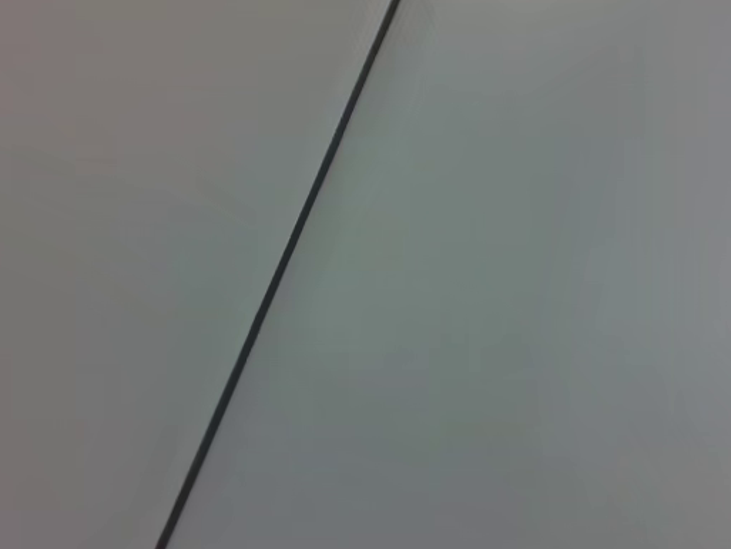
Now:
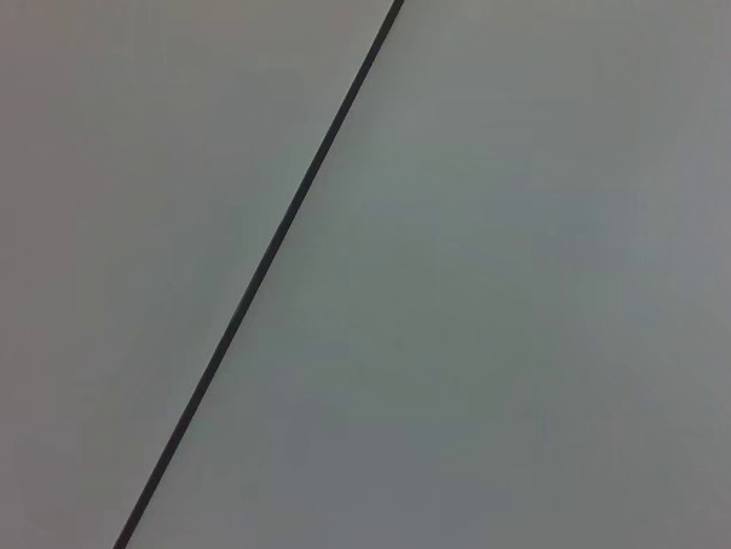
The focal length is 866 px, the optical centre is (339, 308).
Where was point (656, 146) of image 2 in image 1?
[591, 256]
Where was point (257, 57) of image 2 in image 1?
[204, 203]
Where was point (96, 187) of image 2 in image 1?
[52, 344]
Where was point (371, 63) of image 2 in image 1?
[315, 197]
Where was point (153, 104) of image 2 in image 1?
[105, 259]
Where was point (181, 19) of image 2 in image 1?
[128, 176]
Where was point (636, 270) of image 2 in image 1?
[585, 377]
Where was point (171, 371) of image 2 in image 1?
[137, 518]
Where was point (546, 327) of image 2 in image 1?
[504, 441]
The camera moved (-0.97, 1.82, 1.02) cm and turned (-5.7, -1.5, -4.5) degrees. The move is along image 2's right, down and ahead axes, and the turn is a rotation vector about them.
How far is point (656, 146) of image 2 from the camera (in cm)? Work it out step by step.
Same point in image 1: (591, 256)
Lens distortion: small
With the camera's turn undone = (591, 256) rotated by (5.7, 1.5, 4.5) degrees = (625, 189)
Disparity in y = 189 - 146 = 43 px
Pixels from centre = 189 - 308 = -119 px
Depth = (focal length · move down - pixels from centre · move ahead) / disparity = (866 · 1.82 - (-119) · 1.02) / 43 = (1576.12 - (-121.38)) / 43 = 1697.5 / 43 = 39.5 cm
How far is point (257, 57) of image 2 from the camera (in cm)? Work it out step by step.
Same point in image 1: (204, 203)
Lens distortion: small
With the camera's turn undone = (204, 203) rotated by (5.7, 1.5, 4.5) degrees = (237, 105)
Disparity in y = 105 - 57 = 48 px
Pixels from centre = 105 - 308 = -203 px
Depth = (focal length · move down - pixels from centre · move ahead) / disparity = (866 · 1.82 - (-203) · 1.02) / 48 = (1576.12 - (-207.06)) / 48 = 1783.18 / 48 = 37.1 cm
